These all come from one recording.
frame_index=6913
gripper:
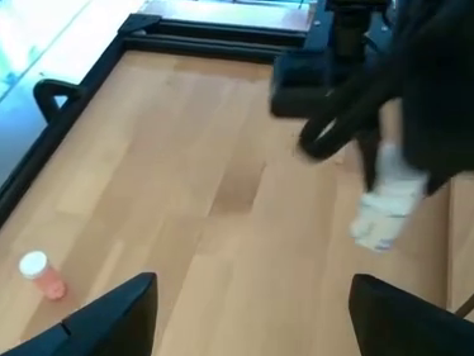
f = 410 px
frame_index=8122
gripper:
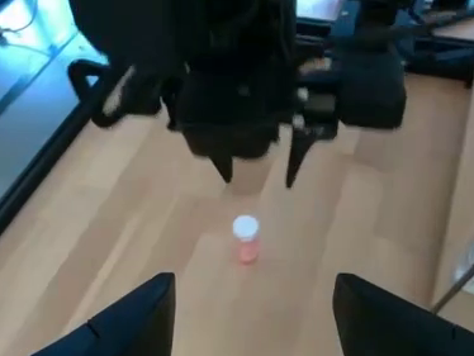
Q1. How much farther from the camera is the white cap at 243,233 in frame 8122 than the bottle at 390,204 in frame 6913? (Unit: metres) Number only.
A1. 0.114

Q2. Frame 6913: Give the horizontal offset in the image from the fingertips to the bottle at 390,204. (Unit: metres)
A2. right 0.117

